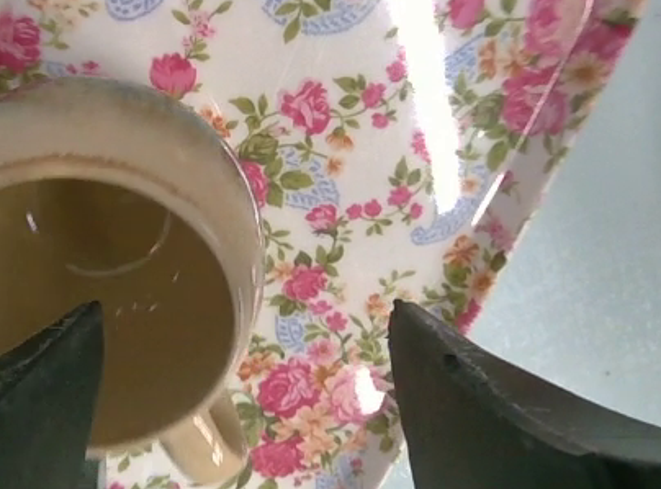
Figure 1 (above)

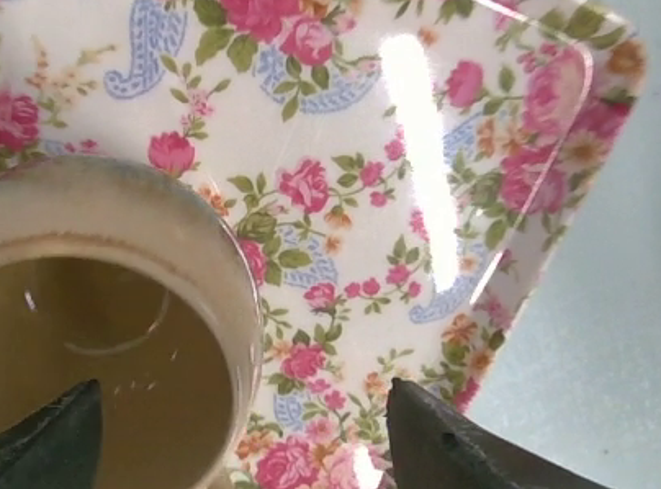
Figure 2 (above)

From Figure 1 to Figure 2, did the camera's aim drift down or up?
Up.
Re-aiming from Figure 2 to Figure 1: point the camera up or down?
Down.
